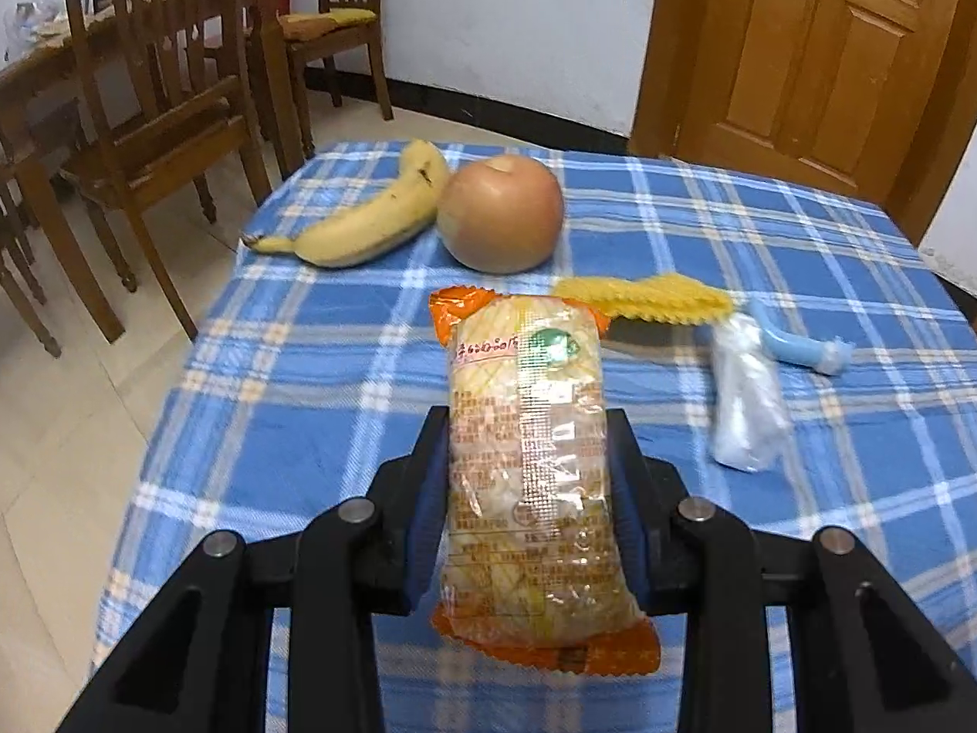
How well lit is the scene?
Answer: Evenly and fairly brightly lit
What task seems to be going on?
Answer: The gripper seems to be picking up or placing an item on a cloth-covered table.
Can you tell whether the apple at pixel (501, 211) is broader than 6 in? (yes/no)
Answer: no
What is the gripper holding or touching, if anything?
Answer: It is holding a clear snack packet with orange ends between its jaws.
